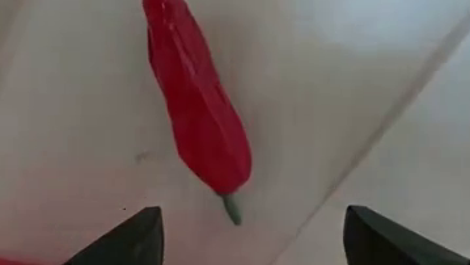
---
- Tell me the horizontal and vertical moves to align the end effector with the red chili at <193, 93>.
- 16 millimetres left, then 34 millimetres up.
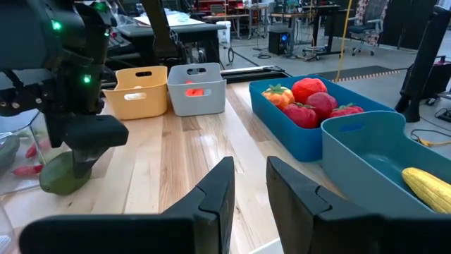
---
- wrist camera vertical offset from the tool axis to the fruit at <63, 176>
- 114 millimetres down.
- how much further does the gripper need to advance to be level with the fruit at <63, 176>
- 174 millimetres.
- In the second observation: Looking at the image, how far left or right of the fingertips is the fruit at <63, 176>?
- 240 millimetres left.
